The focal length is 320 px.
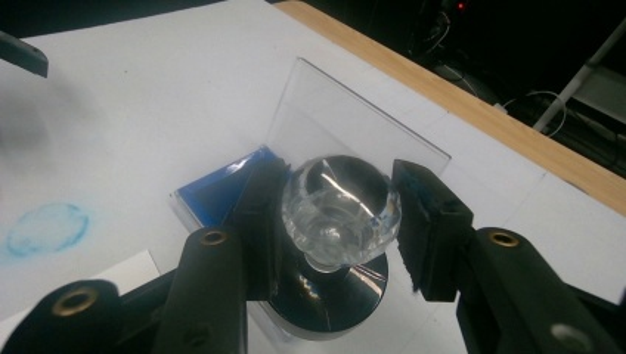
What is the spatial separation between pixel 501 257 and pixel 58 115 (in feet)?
1.236

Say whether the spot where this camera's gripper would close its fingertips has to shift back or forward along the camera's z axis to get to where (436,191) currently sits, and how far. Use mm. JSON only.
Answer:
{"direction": "back", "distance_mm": 29}

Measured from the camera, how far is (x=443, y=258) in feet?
0.254

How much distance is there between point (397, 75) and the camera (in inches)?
18.08

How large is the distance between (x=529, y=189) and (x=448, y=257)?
29.4 cm

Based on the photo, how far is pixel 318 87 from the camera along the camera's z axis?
0.243 meters

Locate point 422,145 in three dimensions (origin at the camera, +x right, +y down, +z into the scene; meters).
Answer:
(0.069, -0.020, 0.201)

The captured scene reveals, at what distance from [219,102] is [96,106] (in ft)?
0.390

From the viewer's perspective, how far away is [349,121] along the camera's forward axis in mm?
233

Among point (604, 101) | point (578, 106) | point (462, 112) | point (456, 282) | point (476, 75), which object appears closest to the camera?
point (456, 282)

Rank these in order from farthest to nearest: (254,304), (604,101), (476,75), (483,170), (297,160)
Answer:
(476,75), (604,101), (483,170), (297,160), (254,304)

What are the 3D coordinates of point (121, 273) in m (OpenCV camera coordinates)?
(-0.126, 0.064, 0.211)

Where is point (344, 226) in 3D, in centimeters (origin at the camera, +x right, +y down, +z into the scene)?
(0.8, 1.3, 8.3)

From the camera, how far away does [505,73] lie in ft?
5.394

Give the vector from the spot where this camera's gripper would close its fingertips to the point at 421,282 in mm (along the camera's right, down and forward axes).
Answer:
(19, 21, -29)

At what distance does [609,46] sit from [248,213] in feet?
5.518

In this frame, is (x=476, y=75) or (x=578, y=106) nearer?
(x=578, y=106)

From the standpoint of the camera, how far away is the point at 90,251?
21.9 cm

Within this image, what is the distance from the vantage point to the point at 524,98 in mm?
1574

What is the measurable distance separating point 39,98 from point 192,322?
0.382m

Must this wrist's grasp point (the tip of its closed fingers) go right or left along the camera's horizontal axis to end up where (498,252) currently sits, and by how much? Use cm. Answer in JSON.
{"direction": "right", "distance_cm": 2.9}

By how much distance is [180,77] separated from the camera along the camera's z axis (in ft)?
1.208

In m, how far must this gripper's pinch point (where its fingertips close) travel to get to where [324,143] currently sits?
0.141

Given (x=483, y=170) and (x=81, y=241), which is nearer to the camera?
(x=81, y=241)

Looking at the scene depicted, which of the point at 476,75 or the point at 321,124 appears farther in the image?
the point at 476,75

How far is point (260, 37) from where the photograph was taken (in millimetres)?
455

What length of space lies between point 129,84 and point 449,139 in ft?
1.164
